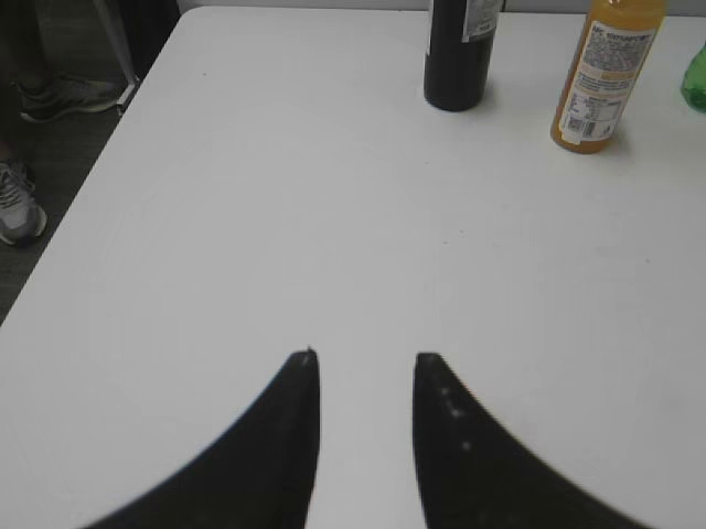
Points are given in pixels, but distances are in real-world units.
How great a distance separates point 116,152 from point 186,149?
0.064 metres

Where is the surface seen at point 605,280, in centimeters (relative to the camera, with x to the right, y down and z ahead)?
(18.0, 2.4, 39.0)

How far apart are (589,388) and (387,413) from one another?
12.6cm

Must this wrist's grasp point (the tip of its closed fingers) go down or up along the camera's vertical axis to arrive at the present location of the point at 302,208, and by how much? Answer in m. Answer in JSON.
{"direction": "up", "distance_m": 0.063}

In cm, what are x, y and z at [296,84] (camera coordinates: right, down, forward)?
(-5.8, -16.7, 55.9)

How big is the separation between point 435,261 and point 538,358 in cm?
10.0

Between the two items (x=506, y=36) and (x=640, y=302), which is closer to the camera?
(x=640, y=302)

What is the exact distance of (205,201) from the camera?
455mm

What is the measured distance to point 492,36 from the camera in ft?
1.568

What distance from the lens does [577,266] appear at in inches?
15.71

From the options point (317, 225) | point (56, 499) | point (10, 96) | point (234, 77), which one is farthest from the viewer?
point (10, 96)

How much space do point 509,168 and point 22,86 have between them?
164.2cm

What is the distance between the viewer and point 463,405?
0.093m

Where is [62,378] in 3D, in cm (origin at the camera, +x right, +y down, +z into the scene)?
(-18.9, 8.6, 35.7)

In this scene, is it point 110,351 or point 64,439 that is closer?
point 64,439

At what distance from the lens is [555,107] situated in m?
0.520

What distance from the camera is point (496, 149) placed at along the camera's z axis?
0.484 m

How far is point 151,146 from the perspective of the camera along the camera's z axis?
1.652 ft

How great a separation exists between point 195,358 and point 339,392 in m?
0.099

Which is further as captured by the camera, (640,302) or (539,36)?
(539,36)

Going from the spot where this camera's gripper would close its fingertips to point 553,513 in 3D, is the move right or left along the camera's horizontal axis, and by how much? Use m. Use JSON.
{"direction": "right", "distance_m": 0.021}

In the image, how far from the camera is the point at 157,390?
0.349 metres

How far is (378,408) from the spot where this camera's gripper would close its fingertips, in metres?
0.226

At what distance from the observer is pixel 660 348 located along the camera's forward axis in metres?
0.354

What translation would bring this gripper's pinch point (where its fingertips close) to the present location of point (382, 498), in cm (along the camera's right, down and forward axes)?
(1.4, 10.8, 18.3)

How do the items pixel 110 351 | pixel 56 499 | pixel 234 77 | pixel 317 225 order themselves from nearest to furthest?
1. pixel 56 499
2. pixel 110 351
3. pixel 317 225
4. pixel 234 77

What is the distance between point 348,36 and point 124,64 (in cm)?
105.8
